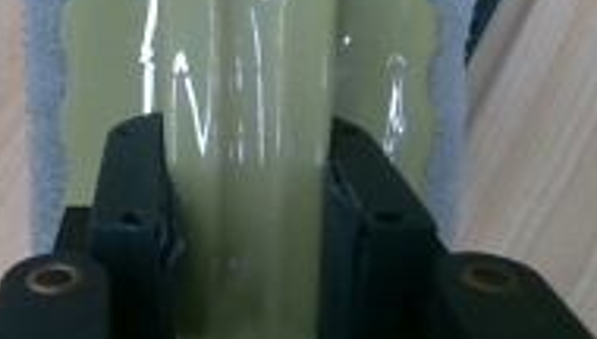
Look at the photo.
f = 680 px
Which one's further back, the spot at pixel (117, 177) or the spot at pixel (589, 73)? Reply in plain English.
The spot at pixel (589, 73).

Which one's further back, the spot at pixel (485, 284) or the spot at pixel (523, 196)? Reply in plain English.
The spot at pixel (523, 196).

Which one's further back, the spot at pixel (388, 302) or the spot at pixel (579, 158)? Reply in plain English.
The spot at pixel (579, 158).

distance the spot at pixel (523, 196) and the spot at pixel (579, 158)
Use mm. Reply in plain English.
My estimate is 23mm.

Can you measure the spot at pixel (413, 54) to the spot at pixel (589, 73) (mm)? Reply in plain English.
The distance is about 186mm.

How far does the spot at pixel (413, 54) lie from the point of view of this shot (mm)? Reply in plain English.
Maybe 102mm.

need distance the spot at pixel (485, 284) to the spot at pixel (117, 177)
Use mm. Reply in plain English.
Roughly 43mm in a straight line.

